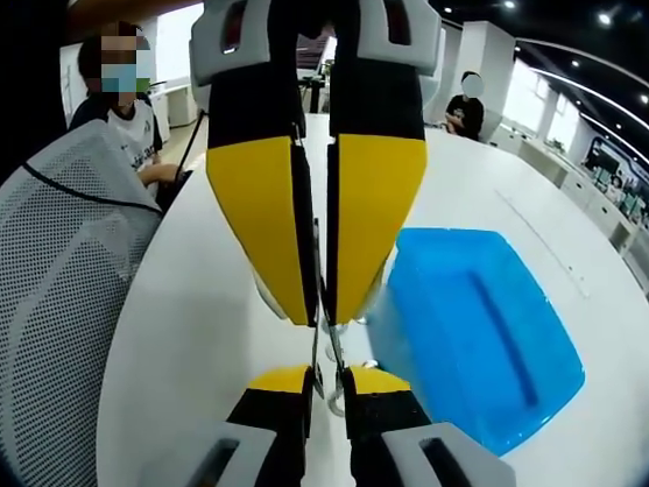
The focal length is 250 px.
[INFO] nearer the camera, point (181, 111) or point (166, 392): point (166, 392)
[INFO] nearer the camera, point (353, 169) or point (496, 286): point (353, 169)
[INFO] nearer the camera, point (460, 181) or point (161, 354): point (161, 354)
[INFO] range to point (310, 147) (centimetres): 45.3
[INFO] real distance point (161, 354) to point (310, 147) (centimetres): 42.2
